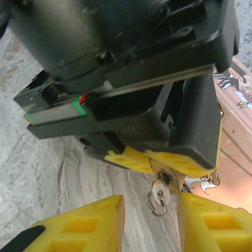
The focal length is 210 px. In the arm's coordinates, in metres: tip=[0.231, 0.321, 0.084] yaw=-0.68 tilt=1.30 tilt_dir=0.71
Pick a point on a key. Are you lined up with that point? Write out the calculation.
Key: pixel (160, 191)
Spot straight below the gripper: (98, 244)
Offset right in the picture ≈ 0.016 m
Offset up in the picture ≈ 0.017 m
Picture right, in the arm's axes = (cos(yaw), sin(yaw)) = (cos(-0.68), sin(-0.68)) = (0.778, -0.629)
Picture up, in the arm's axes = (-sin(yaw), cos(yaw)) = (0.629, 0.778)
Move = offset right × picture right + offset up × picture up = 0.016 × (0.778, -0.629) + 0.017 × (0.629, 0.778) = (0.023, 0.003) m
Goal = tip + move = (0.231, 0.321) + (0.023, 0.003) = (0.254, 0.324) m
Distance to move = √(0.023² + 0.003²) = 0.023 m
Lined up (within 0.02 m)? 0.023 ≥ 0.02, so no
